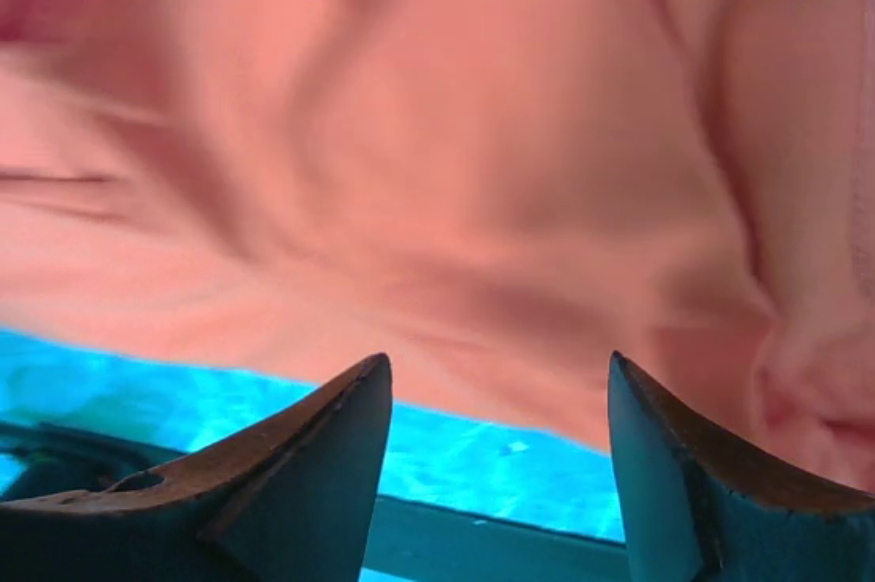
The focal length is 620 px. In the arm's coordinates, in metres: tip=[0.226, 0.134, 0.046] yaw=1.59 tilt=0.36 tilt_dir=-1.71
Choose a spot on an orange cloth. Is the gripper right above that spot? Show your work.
Orange cloth: pixel (497, 152)
Spot straight below the gripper: (544, 272)
Offset right in the image ≈ -0.012 m
Offset up in the image ≈ 0.036 m
Image right, in the arm's axes = (cos(yaw), sin(yaw)) = (cos(1.59), sin(1.59)) = (-0.019, 1.000)
Image up, in the arm's axes = (-sin(yaw), cos(yaw)) = (-1.000, -0.019)
Move = offset right × image right + offset up × image up = -0.012 × (-0.019, 1.000) + 0.036 × (-1.000, -0.019) = (-0.036, -0.013) m
Target = tip + move = (0.226, 0.134) + (-0.036, -0.013) = (0.190, 0.121) m
Length of the move = √((-0.036)² + (-0.013)²) = 0.038 m
Lined up (within 0.02 m)? 0.038 ≥ 0.02, so no
